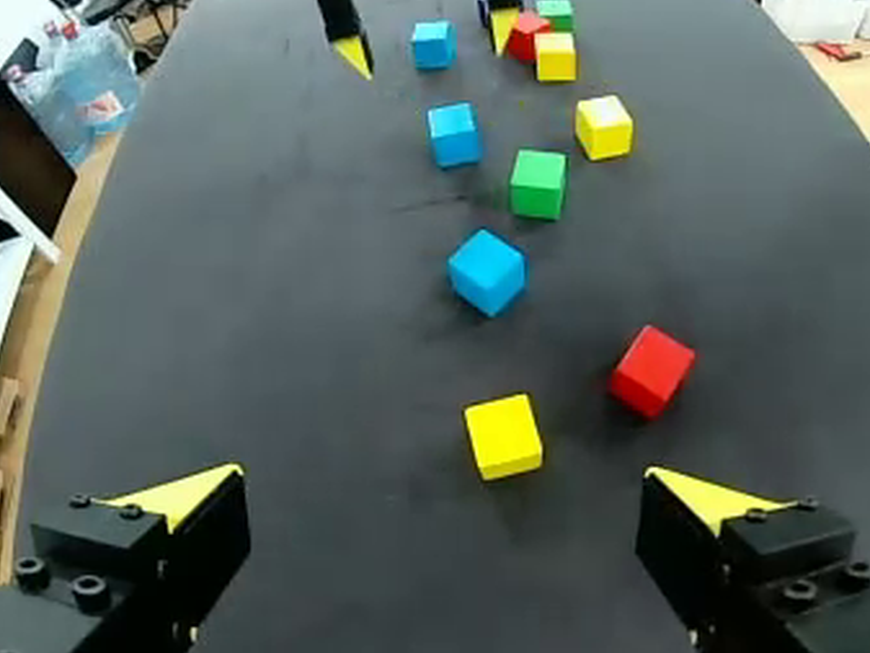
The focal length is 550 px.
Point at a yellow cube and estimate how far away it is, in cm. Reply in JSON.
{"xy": [502, 432], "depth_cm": 24.3}
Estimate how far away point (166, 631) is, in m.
0.07
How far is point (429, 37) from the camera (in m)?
0.43
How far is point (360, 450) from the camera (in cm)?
27.8
